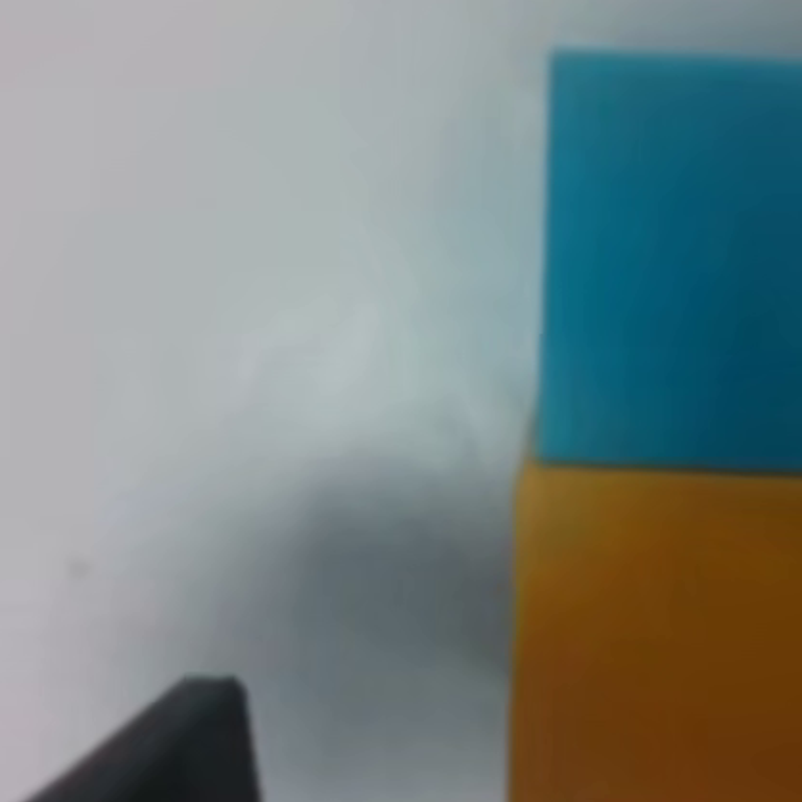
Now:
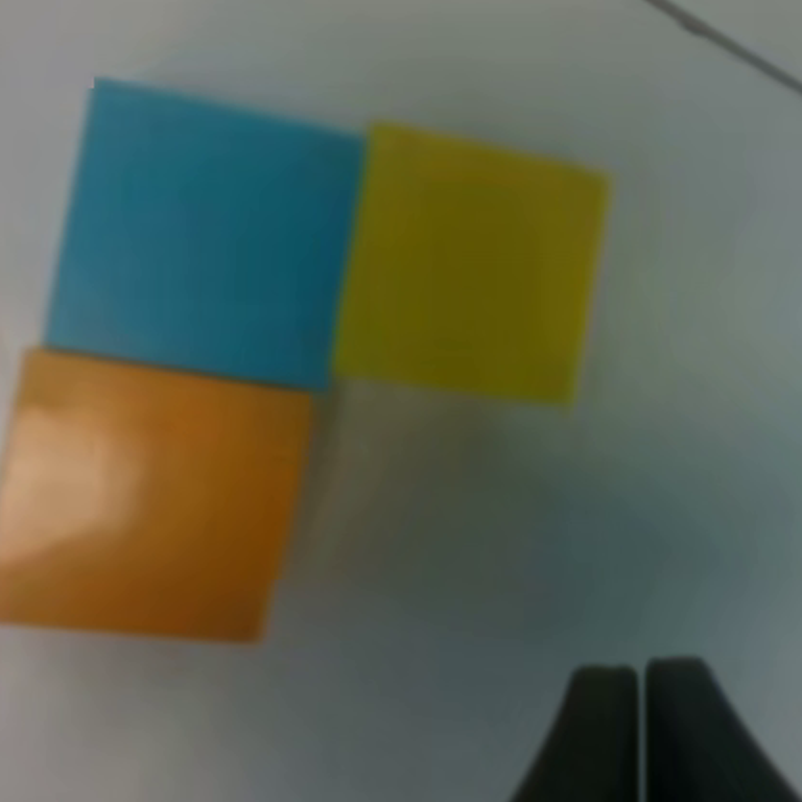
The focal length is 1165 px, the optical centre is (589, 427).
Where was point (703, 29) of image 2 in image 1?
out of view
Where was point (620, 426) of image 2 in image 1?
out of view
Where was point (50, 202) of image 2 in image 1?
[511, 237]
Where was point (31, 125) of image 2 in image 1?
[477, 141]
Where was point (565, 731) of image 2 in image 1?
on the gripper
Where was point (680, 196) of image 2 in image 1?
out of view
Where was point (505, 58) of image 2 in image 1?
out of view
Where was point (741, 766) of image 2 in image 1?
on the gripper
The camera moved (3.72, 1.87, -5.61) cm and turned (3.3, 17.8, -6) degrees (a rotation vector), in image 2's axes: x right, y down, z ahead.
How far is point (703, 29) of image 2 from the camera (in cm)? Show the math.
Same point in image 1: out of view, so can't triangulate
Depth ≈ 24.6 cm
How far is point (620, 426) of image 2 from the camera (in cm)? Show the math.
Same point in image 1: out of view, so can't triangulate
Depth ≈ 24.6 cm
